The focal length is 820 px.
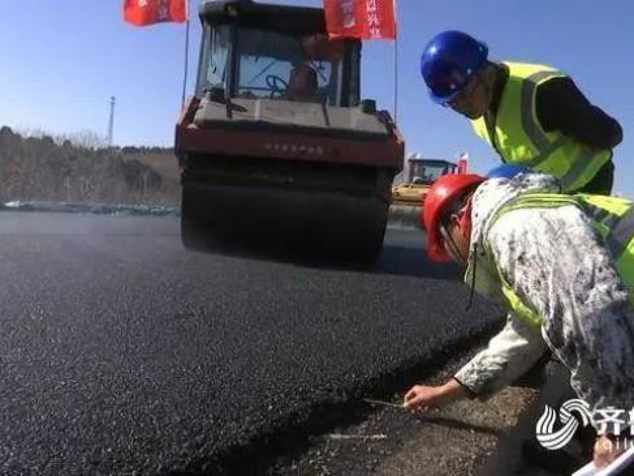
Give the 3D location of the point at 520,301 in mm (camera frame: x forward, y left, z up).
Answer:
(1794, -443, -139)

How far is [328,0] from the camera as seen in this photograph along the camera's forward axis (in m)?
7.93

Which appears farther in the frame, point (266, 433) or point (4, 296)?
point (4, 296)

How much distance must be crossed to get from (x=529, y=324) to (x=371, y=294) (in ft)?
8.76

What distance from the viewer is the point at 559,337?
1616 millimetres

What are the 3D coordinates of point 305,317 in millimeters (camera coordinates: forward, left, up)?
(3902, 56, -380)

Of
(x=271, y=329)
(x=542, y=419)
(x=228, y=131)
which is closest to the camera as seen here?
(x=542, y=419)

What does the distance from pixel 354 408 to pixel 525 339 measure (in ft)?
2.43

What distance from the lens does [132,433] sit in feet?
7.08

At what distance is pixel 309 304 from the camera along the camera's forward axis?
4.25 meters

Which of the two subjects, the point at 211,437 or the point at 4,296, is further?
the point at 4,296

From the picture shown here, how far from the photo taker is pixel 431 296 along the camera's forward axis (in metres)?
4.87

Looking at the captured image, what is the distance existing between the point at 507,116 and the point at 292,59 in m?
4.75

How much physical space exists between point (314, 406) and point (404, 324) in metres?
1.44

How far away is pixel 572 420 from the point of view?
76.6 inches

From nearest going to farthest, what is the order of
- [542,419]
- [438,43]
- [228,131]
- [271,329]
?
1. [542,419]
2. [438,43]
3. [271,329]
4. [228,131]

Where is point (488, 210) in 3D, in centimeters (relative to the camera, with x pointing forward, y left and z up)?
(172, -36, 6)

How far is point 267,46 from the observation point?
7273 mm

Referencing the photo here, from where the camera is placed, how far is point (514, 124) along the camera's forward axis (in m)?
2.86

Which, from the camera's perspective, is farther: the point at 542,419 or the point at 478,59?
the point at 478,59

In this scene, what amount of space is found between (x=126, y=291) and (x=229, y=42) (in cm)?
357

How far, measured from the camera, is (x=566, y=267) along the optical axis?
5.11ft

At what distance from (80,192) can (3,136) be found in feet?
19.6
